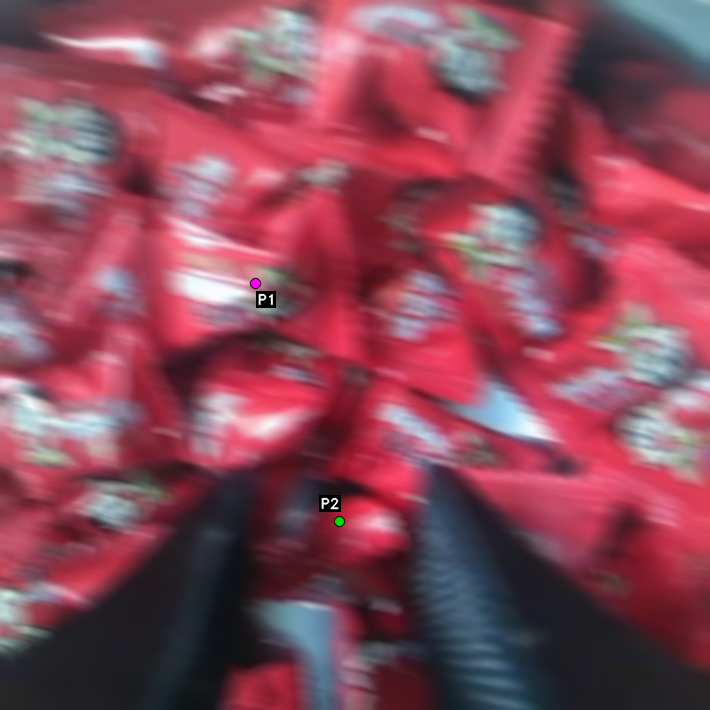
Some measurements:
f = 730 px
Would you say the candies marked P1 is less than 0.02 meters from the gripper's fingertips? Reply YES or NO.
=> NO
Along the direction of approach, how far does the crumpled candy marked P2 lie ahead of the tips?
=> about 0.007 meters
